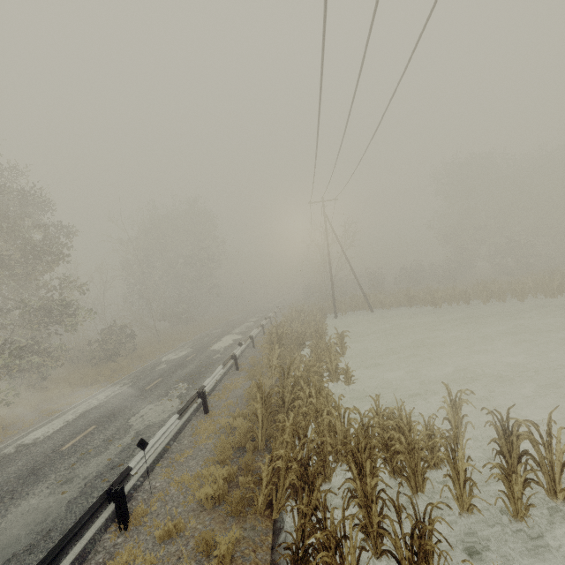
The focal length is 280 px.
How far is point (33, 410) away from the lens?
49.6 feet

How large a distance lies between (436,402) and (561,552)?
5.53 metres

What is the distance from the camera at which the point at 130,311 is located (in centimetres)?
3053

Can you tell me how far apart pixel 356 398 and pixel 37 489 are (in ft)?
33.6

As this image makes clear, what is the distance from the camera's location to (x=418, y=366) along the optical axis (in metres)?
13.6

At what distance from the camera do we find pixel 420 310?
26.1 metres

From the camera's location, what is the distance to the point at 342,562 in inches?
150

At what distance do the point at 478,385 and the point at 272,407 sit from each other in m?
7.88

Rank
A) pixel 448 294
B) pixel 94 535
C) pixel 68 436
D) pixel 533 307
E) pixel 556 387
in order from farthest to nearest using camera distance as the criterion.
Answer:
1. pixel 448 294
2. pixel 533 307
3. pixel 68 436
4. pixel 556 387
5. pixel 94 535

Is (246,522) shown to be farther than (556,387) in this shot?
No

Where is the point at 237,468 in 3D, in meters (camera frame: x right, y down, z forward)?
(-1.15, 4.70, 7.15)

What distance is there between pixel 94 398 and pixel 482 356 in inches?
767

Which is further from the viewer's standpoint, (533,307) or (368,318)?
(368,318)

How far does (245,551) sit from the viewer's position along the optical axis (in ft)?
16.6

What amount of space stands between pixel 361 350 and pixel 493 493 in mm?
11981

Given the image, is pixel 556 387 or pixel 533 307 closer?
pixel 556 387

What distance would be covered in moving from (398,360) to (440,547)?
10.5m

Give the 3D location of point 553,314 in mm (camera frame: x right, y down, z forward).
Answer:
(16986, 2023, 17734)

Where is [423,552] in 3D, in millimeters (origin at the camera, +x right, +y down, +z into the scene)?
(1887, 3614, 3785)

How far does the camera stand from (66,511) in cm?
648

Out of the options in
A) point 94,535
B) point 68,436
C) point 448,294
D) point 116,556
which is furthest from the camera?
point 448,294
